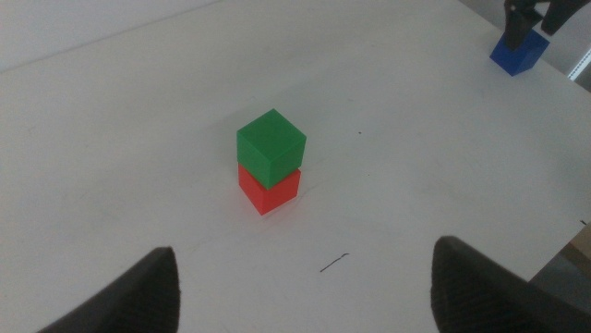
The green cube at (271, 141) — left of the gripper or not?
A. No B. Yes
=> B.
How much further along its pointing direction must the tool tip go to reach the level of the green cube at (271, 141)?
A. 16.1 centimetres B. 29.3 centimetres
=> B.
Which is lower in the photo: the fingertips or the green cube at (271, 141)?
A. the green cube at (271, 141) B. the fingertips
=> B.
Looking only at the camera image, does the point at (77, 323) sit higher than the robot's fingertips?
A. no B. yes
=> A.
